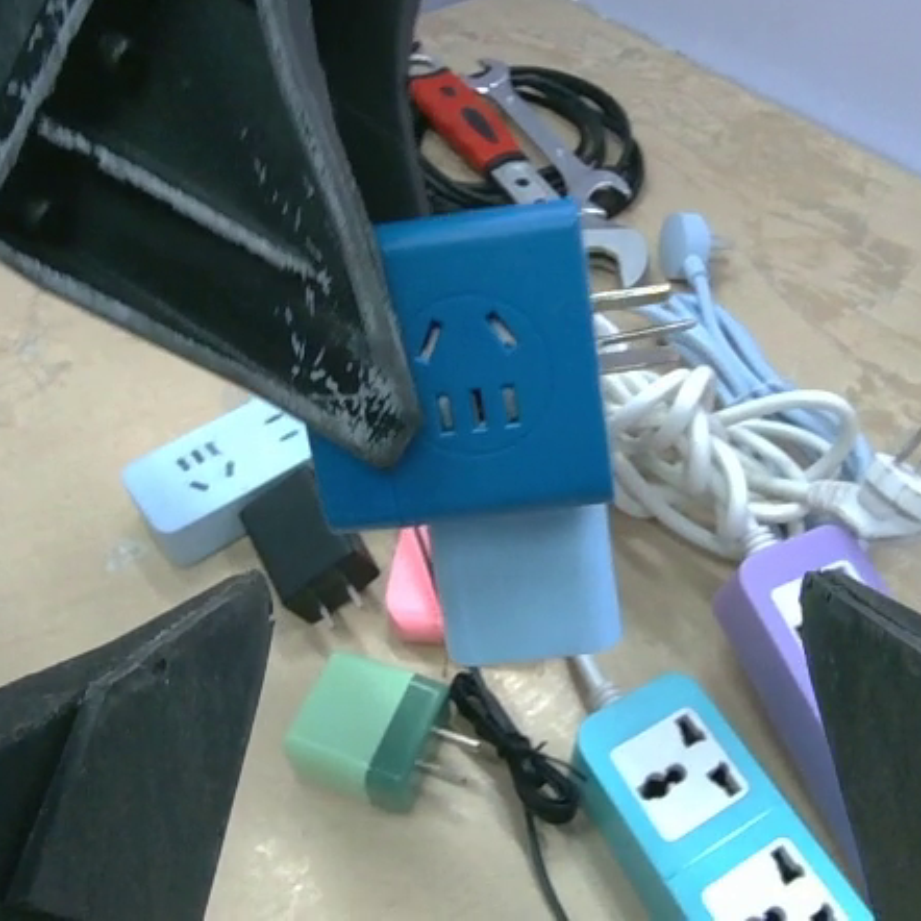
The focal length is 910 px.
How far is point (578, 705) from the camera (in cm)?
33.7
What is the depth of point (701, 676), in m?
0.347
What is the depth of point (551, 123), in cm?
61.2
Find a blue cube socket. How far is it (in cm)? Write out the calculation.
Position in the image: (484, 269)
Opposite edges: (432, 217), (467, 513)
Apparent span = sqrt((467 - 432)^2 + (513 - 217)^2) = 298 px
Actual span ≈ 5.7 cm
Distance = focal length * actual span / apparent span = 910 * 5.7 / 298 = 17.4 cm
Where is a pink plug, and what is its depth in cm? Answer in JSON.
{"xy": [411, 599], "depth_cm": 34.8}
